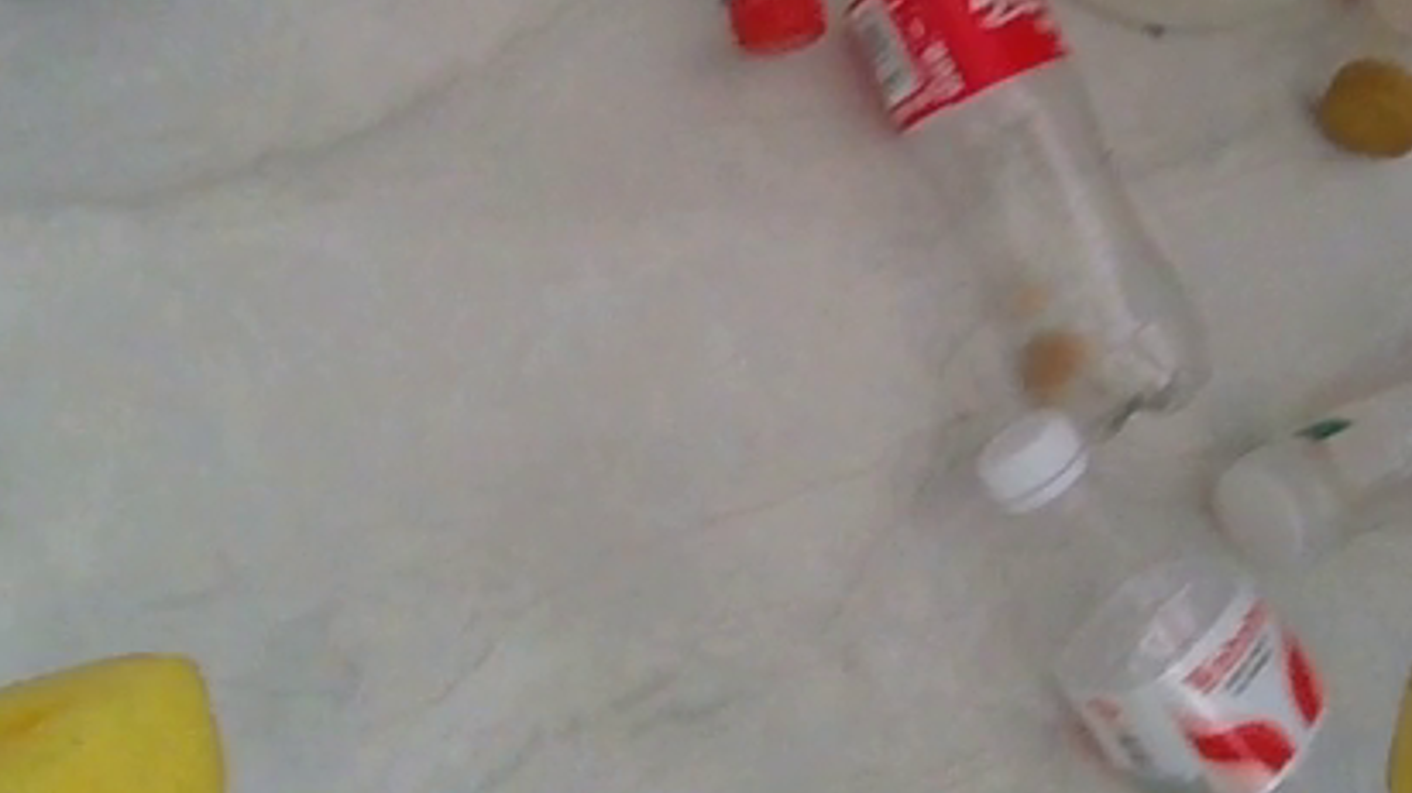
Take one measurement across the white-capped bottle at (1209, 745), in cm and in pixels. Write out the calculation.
Real size ≈ 6.5 cm
Endpoints: (1137, 792), (1316, 678)
Size in pixels = √((1316 - 1137)² + (792 - 678)²) = 212 px
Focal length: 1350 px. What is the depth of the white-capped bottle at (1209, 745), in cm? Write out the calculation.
Depth = focal length × real size / size in pixels = 1350 × 6.5 / 212 = 41.4 cm
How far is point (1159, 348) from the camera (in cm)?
43.0
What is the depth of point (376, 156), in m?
0.390
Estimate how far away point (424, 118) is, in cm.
39.9
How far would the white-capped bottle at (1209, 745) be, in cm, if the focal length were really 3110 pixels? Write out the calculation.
Depth = focal length × real size / size in pixels = 3110 × 6.5 / 212 = 95.4 cm
